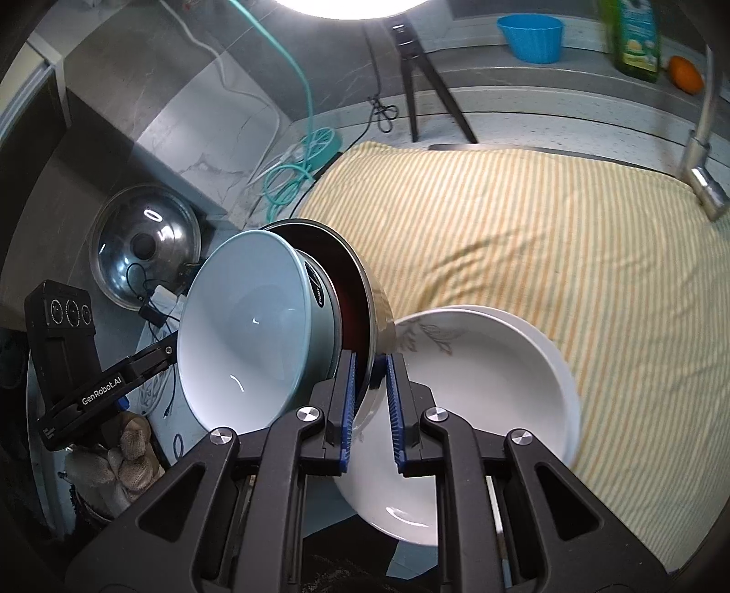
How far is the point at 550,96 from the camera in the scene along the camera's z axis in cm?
28.8

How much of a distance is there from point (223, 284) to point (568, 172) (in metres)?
0.36

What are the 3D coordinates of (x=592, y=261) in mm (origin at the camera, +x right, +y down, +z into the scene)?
(210, -25, 198)

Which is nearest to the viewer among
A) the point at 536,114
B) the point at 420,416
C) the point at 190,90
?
the point at 420,416

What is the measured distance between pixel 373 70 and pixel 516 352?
0.51 m

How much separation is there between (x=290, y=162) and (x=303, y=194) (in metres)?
0.08

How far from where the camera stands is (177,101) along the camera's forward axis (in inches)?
14.84

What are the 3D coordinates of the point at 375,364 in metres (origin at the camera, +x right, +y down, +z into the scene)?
(0.004, 0.034, 0.122)

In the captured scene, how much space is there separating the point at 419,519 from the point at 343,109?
2.217 feet

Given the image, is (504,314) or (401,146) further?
(401,146)

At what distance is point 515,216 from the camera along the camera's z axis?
25.6 centimetres

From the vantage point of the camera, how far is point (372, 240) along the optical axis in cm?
33.6

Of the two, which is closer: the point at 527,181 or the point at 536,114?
the point at 527,181

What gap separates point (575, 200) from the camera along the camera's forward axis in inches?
8.96

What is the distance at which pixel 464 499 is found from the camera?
46 millimetres

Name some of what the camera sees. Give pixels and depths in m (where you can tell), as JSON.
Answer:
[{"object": "blue bowl", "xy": [247, 329], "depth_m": 0.150}, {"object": "striped towel", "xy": [548, 237], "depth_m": 0.229}, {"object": "faucet", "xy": [703, 151]}]

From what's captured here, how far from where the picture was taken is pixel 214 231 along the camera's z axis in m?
0.66

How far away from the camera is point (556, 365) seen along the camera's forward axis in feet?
0.56
